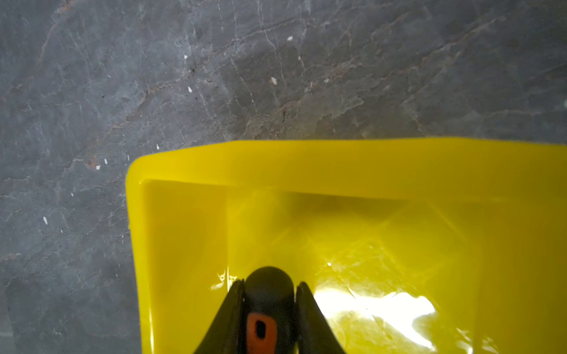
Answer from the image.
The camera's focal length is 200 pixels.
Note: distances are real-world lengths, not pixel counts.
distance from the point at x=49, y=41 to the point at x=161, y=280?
That's roughly 26.9 cm.
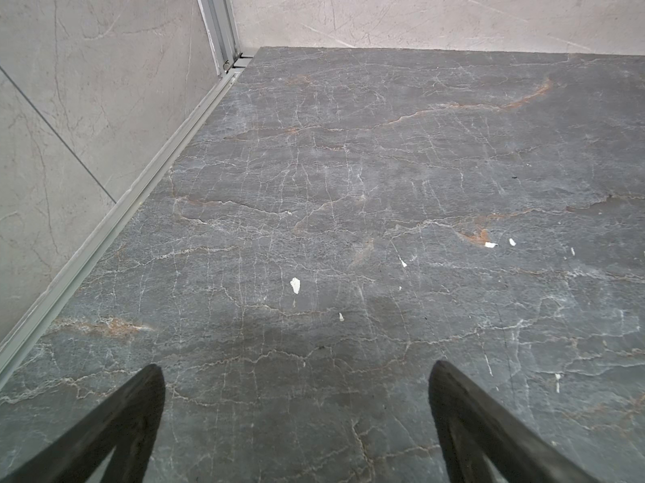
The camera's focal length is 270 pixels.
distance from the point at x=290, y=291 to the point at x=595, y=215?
That's roughly 21.0 cm.
